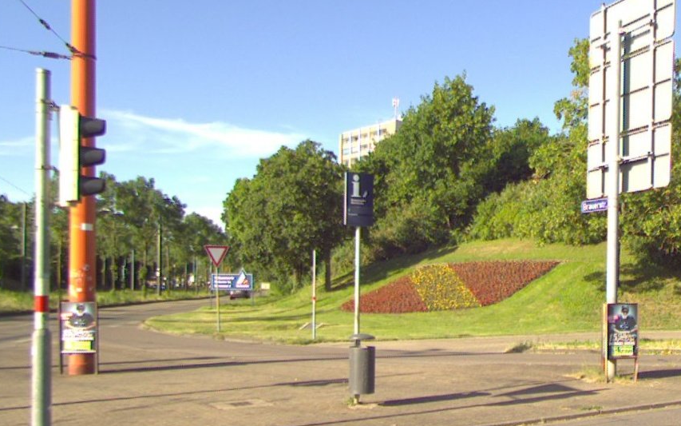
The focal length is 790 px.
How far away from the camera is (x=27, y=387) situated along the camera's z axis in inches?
515

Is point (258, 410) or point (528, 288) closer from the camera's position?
point (258, 410)

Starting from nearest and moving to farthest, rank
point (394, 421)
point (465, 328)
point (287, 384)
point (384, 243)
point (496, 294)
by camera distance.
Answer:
point (394, 421), point (287, 384), point (465, 328), point (496, 294), point (384, 243)

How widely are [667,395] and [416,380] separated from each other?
4.03 m

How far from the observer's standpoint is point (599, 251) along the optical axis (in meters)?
38.1

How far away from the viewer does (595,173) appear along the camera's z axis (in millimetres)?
13875

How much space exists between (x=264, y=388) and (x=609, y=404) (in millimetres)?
5208

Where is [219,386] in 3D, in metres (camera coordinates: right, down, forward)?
(-1.86, 2.62, 12.70)

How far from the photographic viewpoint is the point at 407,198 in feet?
181

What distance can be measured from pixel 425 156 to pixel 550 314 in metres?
17.3

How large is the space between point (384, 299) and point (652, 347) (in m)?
19.1

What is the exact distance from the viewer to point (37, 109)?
7.78m

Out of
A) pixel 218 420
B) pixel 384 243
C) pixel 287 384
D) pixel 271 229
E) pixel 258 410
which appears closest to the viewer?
pixel 218 420

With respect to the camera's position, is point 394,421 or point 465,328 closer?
point 394,421

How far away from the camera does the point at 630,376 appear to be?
1237 cm

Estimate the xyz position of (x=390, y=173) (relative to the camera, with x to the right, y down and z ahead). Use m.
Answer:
(3.24, -2.40, 50.07)

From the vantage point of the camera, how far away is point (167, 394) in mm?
11806

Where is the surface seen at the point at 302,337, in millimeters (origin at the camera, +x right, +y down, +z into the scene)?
(-1100, 3598, 24001)

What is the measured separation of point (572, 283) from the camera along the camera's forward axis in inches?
1371

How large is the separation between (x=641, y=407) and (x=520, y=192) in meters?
36.8

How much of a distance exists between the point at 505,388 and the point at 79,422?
5.70 metres

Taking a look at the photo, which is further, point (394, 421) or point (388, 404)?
point (388, 404)

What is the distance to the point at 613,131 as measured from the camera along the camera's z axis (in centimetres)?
1285
